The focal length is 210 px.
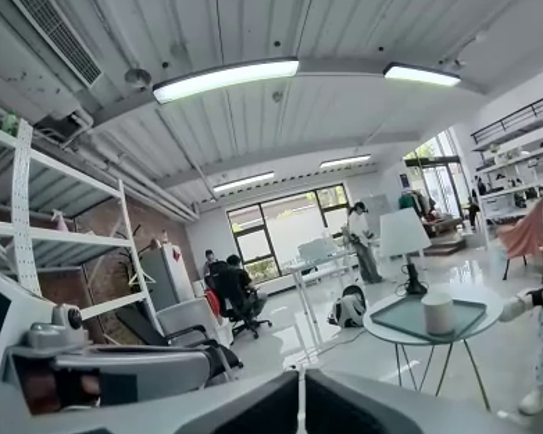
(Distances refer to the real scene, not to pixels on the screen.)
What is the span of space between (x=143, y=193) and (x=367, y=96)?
11.652 feet

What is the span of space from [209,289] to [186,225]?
7.249 feet

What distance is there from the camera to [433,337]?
0.370 meters

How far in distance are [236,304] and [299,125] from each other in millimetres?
2887

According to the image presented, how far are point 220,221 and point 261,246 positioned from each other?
1.066m

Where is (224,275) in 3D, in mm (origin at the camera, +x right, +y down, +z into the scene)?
(-662, 779, 2797)

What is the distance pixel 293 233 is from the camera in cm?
449.6

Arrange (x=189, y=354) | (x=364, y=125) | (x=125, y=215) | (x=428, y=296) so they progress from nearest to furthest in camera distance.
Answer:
(x=189, y=354), (x=428, y=296), (x=125, y=215), (x=364, y=125)

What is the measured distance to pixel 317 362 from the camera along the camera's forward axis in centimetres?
146.9

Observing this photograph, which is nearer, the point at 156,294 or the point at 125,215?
the point at 125,215

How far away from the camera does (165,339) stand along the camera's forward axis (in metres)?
1.434

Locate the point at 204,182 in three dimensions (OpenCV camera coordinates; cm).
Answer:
(-119.9, -64.7, 385.4)

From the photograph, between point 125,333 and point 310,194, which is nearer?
point 125,333

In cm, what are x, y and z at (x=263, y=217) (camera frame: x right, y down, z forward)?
(-18.0, -0.5, 457.9)

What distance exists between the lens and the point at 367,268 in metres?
3.211

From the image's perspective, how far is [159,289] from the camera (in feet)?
7.230

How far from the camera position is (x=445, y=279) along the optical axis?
2.215 meters

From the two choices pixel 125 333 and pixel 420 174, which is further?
pixel 420 174

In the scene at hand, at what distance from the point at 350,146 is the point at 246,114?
86.63 inches

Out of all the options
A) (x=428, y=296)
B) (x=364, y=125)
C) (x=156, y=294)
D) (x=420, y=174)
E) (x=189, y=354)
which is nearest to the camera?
(x=189, y=354)

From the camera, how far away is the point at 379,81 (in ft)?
8.164

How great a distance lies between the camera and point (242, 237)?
4.517 meters

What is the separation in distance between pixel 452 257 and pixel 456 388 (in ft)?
10.488
